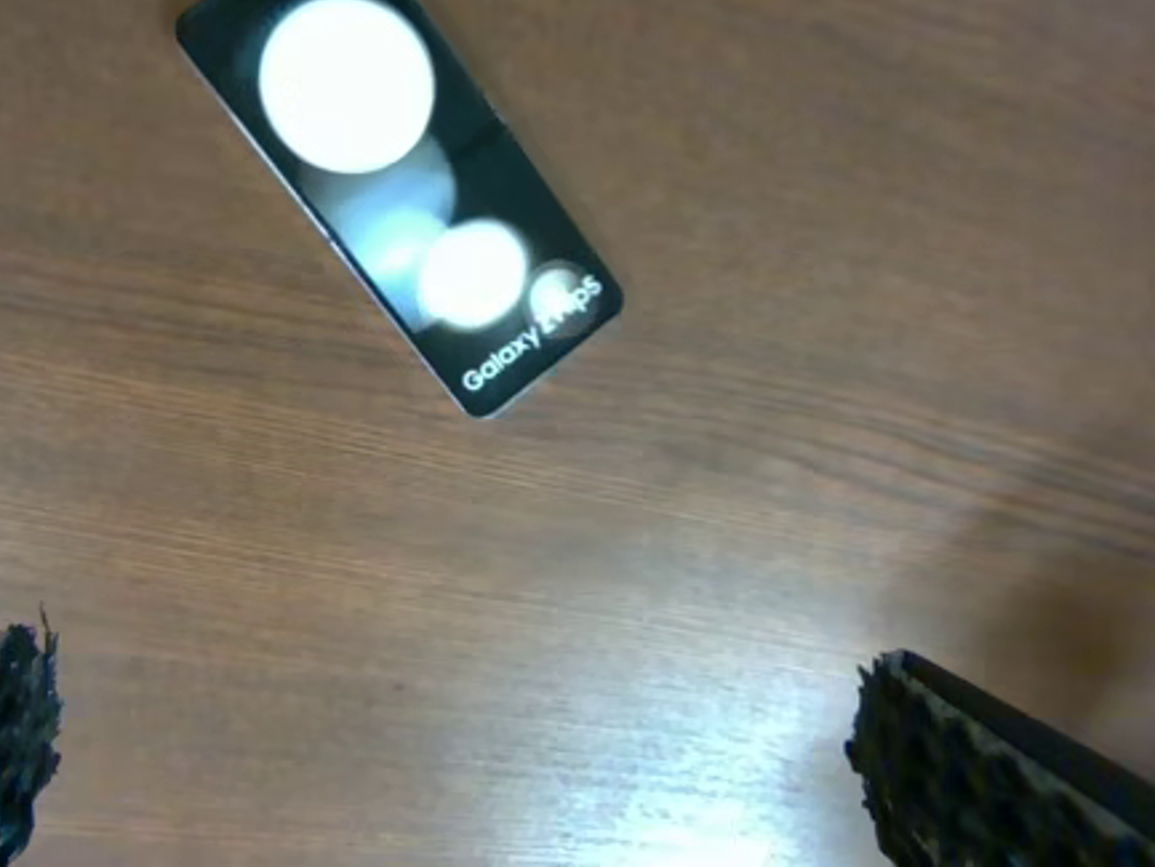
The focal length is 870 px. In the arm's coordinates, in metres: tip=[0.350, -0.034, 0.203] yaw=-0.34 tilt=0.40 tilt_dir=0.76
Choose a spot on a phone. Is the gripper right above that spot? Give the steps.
Phone: pixel (316, 44)
Where the gripper would land: (354, 423)
Gap right in the image ≈ -0.012 m
Gap up in the image ≈ 0.124 m
Image right, in the arm's axes = (cos(yaw), sin(yaw)) = (cos(-0.34), sin(-0.34)) = (0.943, -0.333)
Image up, in the arm's axes = (-sin(yaw), cos(yaw)) = (0.333, 0.943)
Move = gap right · image right + gap up · image up = -0.012 · (0.943, -0.333) + 0.124 · (0.333, 0.943) = (0.030, 0.121) m
Target = tip + move = (0.350, -0.034) + (0.030, 0.121) = (0.380, 0.087) m
Distance to move = √(0.030² + 0.121²) = 0.125 m
Lined up (within 0.02 m)? 0.125 ≥ 0.02, so no
